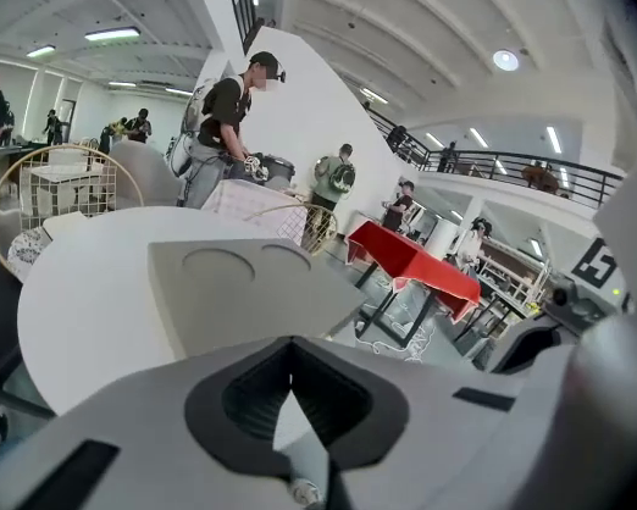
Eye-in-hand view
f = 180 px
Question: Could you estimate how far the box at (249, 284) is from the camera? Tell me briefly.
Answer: Close to 0.2 metres.

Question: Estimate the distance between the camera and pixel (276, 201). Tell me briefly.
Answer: Around 1.2 metres.

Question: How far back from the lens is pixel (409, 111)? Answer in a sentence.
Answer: The camera is 5.6 metres from pixel (409, 111).

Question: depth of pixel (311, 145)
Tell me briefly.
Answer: Approximately 3.1 metres.

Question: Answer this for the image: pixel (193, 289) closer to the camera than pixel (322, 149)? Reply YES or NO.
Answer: YES

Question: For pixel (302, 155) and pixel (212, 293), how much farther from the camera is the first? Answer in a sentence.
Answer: It's 3.0 metres deeper.

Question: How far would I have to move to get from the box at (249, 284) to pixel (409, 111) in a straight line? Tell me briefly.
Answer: ~8.4 metres

